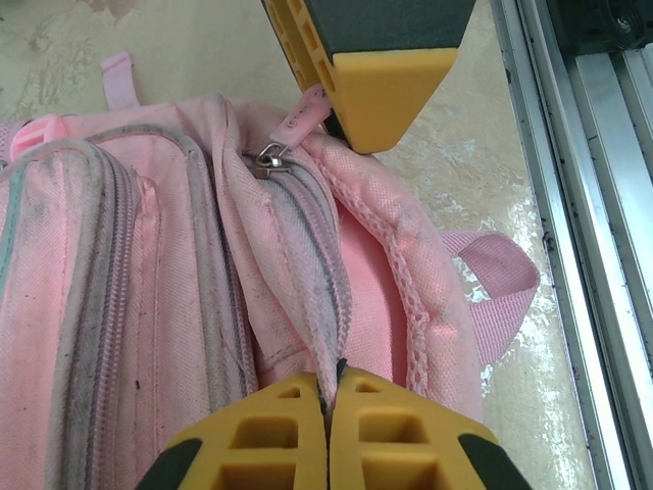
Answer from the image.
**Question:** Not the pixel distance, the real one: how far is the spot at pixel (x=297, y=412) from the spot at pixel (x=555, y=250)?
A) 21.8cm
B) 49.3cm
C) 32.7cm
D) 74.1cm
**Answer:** A) 21.8cm

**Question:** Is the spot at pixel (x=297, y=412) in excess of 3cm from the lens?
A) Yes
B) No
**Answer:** A) Yes

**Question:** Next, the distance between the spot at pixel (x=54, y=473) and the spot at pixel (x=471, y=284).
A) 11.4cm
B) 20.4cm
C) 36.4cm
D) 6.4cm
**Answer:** B) 20.4cm

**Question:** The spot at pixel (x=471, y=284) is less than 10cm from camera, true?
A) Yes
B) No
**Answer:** B) No

